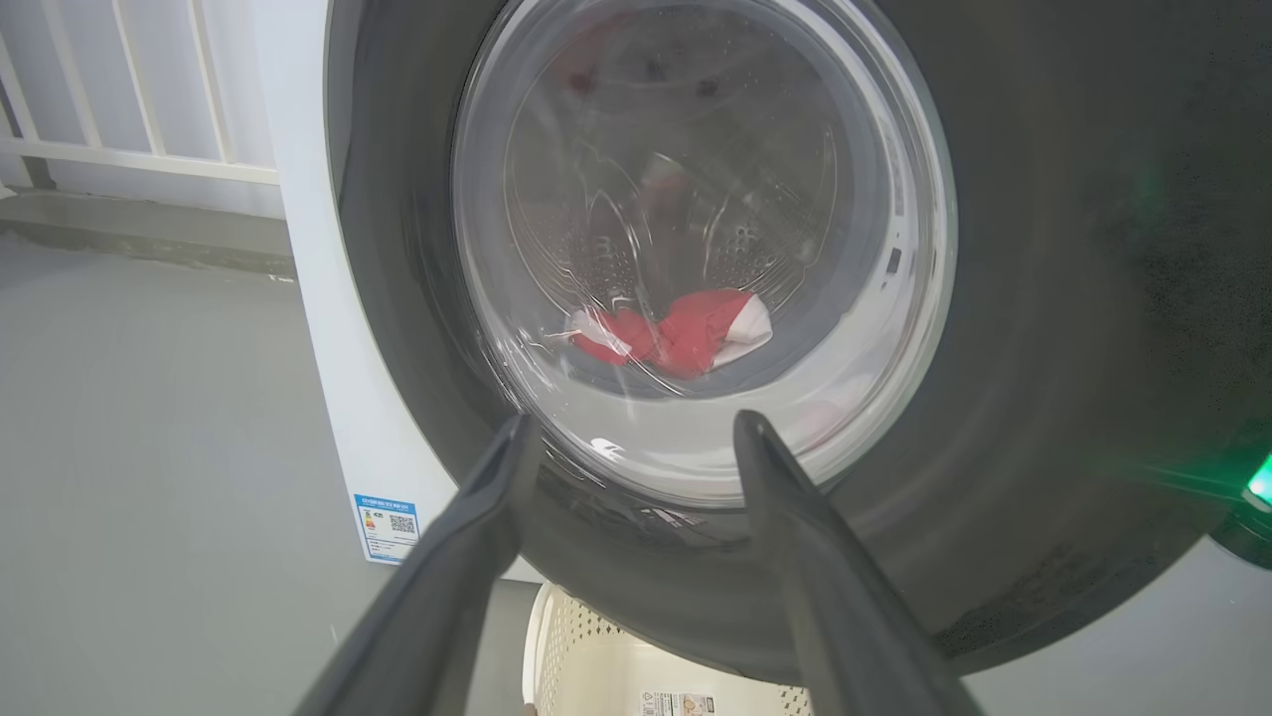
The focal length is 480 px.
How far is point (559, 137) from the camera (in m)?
0.381
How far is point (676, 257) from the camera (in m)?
0.443
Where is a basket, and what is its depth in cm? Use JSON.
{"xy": [593, 672], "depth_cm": 54.4}
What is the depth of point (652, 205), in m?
0.419
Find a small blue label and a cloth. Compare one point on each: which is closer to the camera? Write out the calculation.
Small blue label: pixel (386, 515), depth ≈ 54.8 cm
Cloth: pixel (713, 329), depth ≈ 46.2 cm
Depths: 46.2 < 54.8
Closer to the camera: cloth
